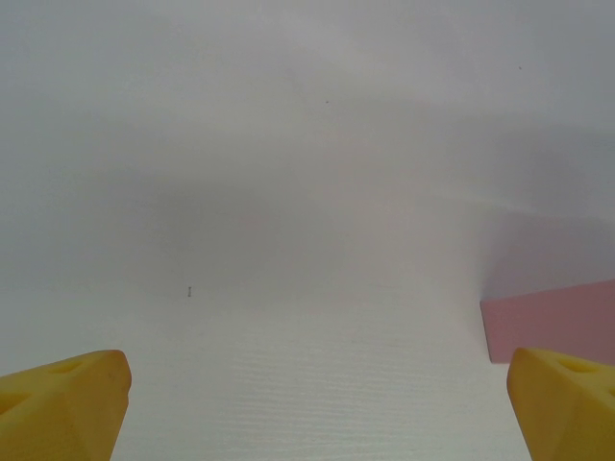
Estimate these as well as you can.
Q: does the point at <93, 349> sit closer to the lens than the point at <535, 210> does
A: Yes.
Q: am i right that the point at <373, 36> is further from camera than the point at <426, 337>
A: Yes.
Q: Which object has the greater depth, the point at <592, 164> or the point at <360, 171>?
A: The point at <592, 164>.
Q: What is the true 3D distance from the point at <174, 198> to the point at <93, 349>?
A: 9.1 cm.
